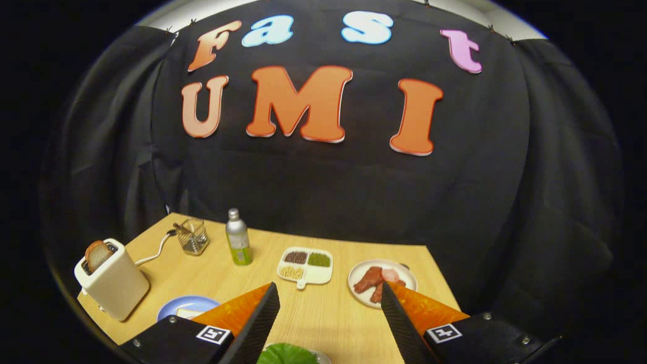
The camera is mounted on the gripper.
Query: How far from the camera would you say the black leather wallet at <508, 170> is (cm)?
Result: I can't tell, because I don't see any black leather wallet.
Query: If I drew a straight line from the blue plate at <188, 304> to the spot at <252, 260>, how long would it be (cm)?
Result: 25.0 cm or so.
Query: Where in the image do you see the bottle, and how far from the camera (in cm)?
Result: <237, 237>, 48.7 cm
Query: Point to the wooden table.
Result: <339, 331>
